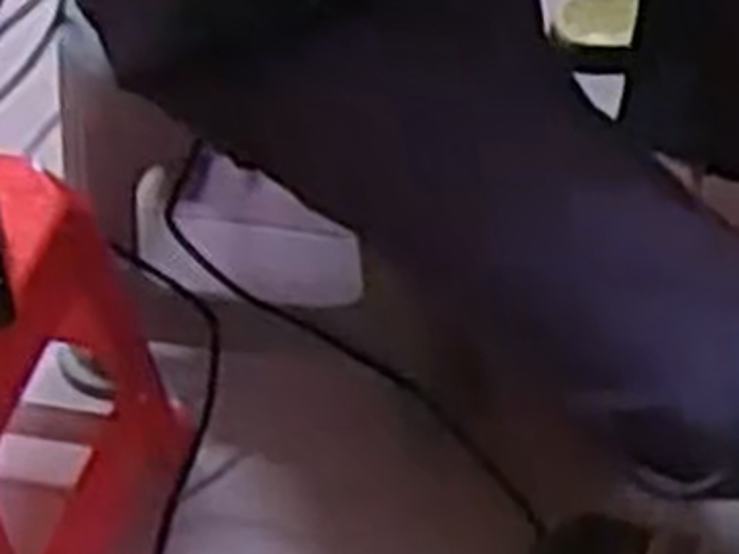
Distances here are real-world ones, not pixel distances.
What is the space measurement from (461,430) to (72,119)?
339 mm

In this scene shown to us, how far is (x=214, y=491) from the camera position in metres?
1.170

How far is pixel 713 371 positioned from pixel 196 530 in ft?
1.634

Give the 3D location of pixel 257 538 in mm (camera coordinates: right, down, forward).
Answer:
(-75, 181, 1145)

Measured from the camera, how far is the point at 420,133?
2.904 feet

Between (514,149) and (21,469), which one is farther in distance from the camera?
(21,469)

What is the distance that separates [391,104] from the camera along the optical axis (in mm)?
889

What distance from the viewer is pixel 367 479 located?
3.846 ft

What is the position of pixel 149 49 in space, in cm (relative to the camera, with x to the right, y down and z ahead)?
(-12.3, -13.0, 93.8)

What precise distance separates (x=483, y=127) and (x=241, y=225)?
503mm

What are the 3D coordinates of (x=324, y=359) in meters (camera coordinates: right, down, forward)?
(-0.030, 0.058, 1.148)

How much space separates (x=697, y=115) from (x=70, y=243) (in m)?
0.498

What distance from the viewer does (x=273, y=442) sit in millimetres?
1180

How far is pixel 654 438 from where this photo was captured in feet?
2.601

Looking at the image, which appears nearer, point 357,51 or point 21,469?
point 357,51

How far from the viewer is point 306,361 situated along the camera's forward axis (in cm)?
114.9

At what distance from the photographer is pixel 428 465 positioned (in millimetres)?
1161

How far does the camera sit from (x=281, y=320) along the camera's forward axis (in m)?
1.139

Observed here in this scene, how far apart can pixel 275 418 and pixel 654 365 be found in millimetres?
443

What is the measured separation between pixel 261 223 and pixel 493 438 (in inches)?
12.06
